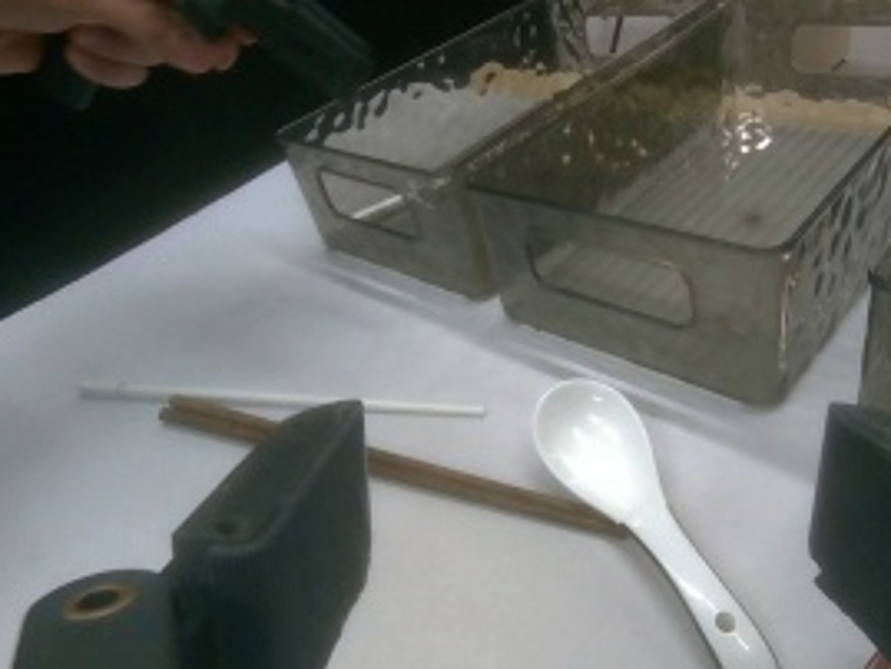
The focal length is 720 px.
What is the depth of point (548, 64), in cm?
57.1
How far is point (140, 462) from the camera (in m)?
0.349
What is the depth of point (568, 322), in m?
0.340
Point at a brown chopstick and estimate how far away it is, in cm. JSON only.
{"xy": [187, 412], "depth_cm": 36.2}
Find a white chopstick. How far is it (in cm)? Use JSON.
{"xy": [110, 389], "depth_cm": 39.8}
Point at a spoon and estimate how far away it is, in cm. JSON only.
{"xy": [591, 438], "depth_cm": 28.5}
